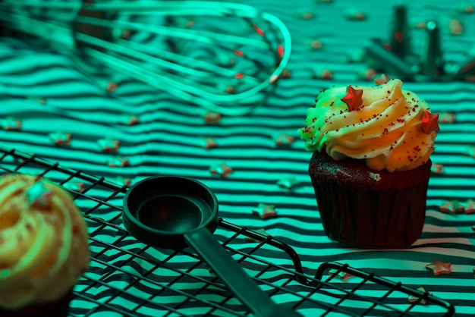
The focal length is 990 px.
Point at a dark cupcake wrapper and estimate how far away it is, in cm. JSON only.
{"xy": [372, 214], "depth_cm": 49.2}
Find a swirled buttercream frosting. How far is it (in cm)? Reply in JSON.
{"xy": [372, 126], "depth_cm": 47.4}
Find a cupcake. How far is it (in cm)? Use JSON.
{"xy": [371, 162], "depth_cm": 47.9}
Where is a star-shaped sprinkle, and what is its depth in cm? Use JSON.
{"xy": [39, 196], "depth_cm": 38.8}
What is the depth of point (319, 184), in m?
0.496
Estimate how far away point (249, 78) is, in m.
0.621
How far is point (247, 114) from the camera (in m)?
0.614
